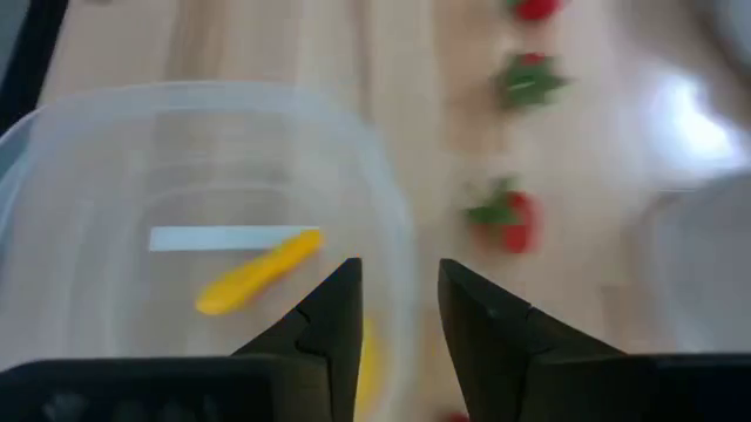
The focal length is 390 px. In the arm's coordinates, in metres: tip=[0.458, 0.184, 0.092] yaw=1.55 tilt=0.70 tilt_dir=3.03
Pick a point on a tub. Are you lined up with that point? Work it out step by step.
Tub: at (70, 154)
Where the gripper would land if it went straight down: (379, 308)
Error right in the image ≈ -0.163 m
Error up in the image ≈ 0.075 m
Image right, in the arm's axes = (cos(yaw), sin(yaw)) = (cos(1.55), sin(1.55)) = (0.021, 1.000)
Image up, in the arm's axes = (-sin(yaw), cos(yaw)) = (-1.000, 0.021)
Move = error right × image right + error up × image up = -0.163 × (0.021, 1.000) + 0.075 × (-1.000, 0.021) = (-0.078, -0.161) m
Goal = tip + move = (0.458, 0.184) + (-0.078, -0.161) = (0.380, 0.023) m
Distance to move = √((-0.078)² + (-0.161)²) = 0.179 m
Lined up (within 0.02 m)? 0.179 ≥ 0.02, so no
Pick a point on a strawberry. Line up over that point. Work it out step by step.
Strawberry: at (507, 220)
Where the gripper would land if it went straight down: (379, 308)
Error right in the image ≈ 0.061 m
Error up in the image ≈ 0.040 m
Image right, in the arm's axes = (cos(yaw), sin(yaw)) = (cos(1.55), sin(1.55)) = (0.021, 1.000)
Image up, in the arm's axes = (-sin(yaw), cos(yaw)) = (-1.000, 0.021)
Move = error right × image right + error up × image up = 0.061 × (0.021, 1.000) + 0.040 × (-1.000, 0.021) = (-0.039, 0.062) m
Goal = tip + move = (0.458, 0.184) + (-0.039, 0.062) = (0.419, 0.246) m
Distance to move = √((-0.039)² + 0.062²) = 0.073 m
Lined up to begin with (within 0.02 m)? 0.073 ≥ 0.02, so no
